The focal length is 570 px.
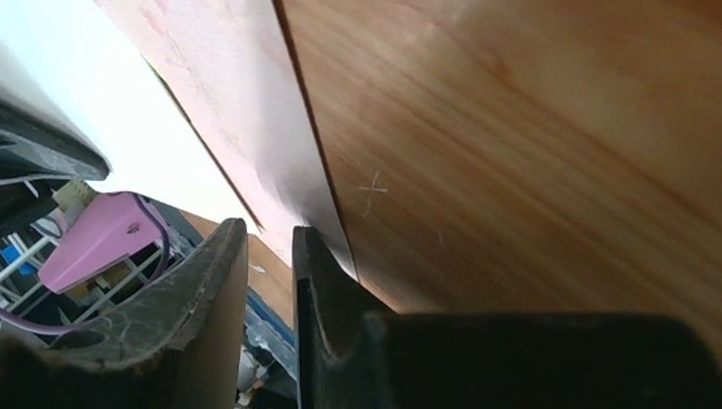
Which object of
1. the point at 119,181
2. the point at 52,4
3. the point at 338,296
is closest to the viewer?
the point at 338,296

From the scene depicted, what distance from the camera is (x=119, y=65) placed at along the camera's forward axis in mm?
155

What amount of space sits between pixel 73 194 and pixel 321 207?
90.5 cm

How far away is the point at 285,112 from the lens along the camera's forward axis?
10.0 centimetres

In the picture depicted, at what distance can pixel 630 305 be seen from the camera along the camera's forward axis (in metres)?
0.07

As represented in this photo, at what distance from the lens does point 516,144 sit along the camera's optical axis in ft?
0.19

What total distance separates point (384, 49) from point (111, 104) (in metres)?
0.14

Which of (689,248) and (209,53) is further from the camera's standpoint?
(209,53)

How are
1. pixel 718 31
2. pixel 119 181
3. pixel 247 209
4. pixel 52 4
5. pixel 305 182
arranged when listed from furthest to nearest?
pixel 119 181
pixel 247 209
pixel 52 4
pixel 305 182
pixel 718 31

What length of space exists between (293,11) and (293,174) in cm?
5.5

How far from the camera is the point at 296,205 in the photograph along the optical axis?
0.14 meters

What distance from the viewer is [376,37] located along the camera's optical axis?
0.06 meters

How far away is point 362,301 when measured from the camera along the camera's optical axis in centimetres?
9.2

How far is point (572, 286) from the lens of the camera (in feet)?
0.24

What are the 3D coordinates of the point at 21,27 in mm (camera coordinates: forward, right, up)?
(161, -106, 55)

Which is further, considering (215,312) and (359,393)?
(215,312)

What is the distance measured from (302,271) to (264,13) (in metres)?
0.05

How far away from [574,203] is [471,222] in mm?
21

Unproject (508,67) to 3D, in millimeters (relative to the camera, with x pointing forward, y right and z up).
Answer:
(51, 13, 12)

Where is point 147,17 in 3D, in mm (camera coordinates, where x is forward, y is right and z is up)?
(119, -47, 41)

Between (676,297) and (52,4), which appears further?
(52,4)

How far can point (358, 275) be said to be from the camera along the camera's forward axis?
0.476 feet

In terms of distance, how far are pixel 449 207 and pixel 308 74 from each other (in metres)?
0.03
